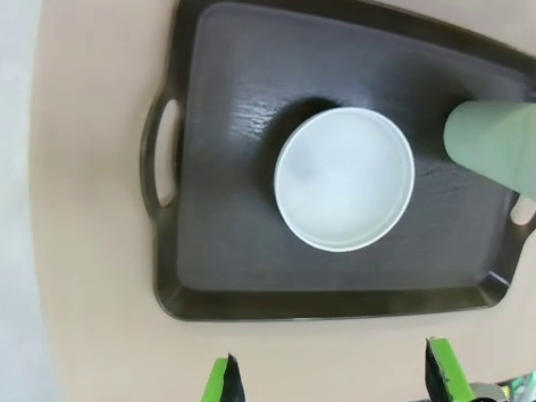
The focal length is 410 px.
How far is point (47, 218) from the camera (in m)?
0.295
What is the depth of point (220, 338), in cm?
40.4
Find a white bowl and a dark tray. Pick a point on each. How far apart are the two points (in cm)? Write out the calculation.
White bowl: pixel (346, 170), depth: about 36.3 cm
Dark tray: pixel (268, 53), depth: about 32.1 cm
Difference across the image: about 11.5 cm
Depth difference = 36.3 - 32.1 = 4.2 cm
Distance = sqrt(difference across the image^2 + depth difference^2) = sqrt(11.5^2 + 4.2^2) = 12.2 cm
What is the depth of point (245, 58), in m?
0.315
